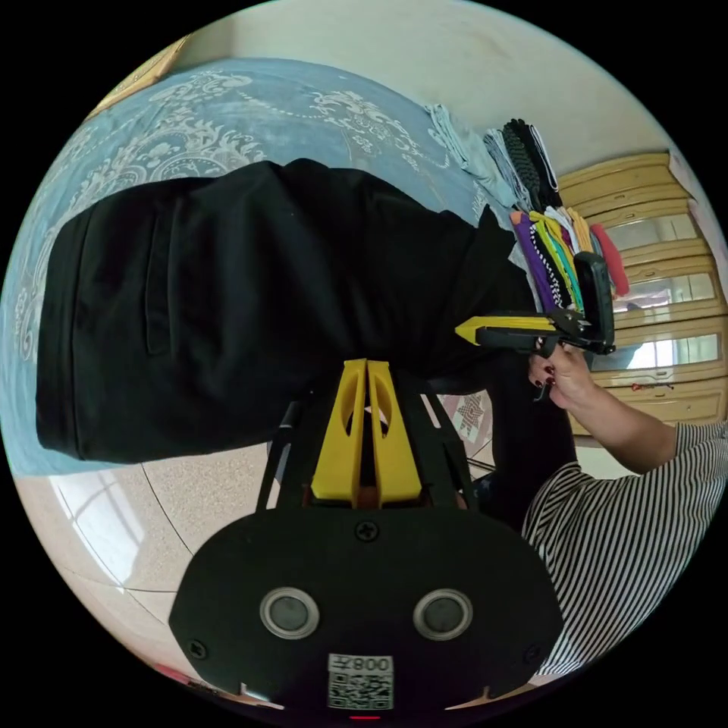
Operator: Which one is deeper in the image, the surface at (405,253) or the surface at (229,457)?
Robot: The surface at (229,457).
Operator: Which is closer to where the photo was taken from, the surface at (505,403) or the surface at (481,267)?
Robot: The surface at (481,267).
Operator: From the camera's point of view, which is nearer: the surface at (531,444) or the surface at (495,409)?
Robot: The surface at (531,444).
